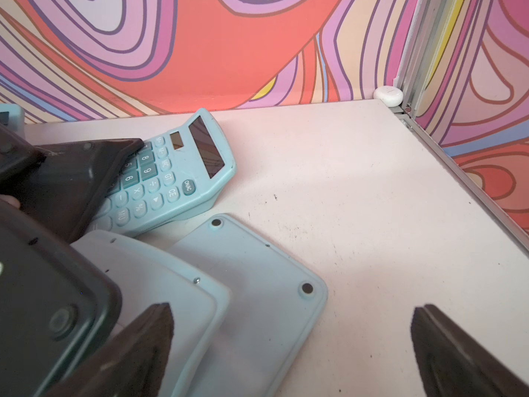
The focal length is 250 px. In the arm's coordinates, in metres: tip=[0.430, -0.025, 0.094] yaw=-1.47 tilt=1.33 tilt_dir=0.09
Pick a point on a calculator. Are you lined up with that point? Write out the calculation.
Calculator: at (169, 184)
Going straight down, the gripper lands at: (292, 382)
Offset right in the picture: about -0.118 m
Offset up in the picture: about 0.133 m
Picture right, in the arm's axes = (cos(yaw), sin(yaw)) = (cos(-1.47), sin(-1.47)) = (0.101, -0.995)
Picture up, in the arm's axes = (-sin(yaw), cos(yaw)) = (0.995, 0.101)
Move = offset right * picture right + offset up * picture up = -0.118 * (0.101, -0.995) + 0.133 * (0.995, 0.101) = (0.120, 0.131) m
Goal = tip + move = (0.430, -0.025) + (0.120, 0.131) = (0.550, 0.106) m
Length of the move = sqrt(0.120^2 + 0.131^2) = 0.178 m
Lined up (within 0.02 m)? 0.178 >= 0.02, so no
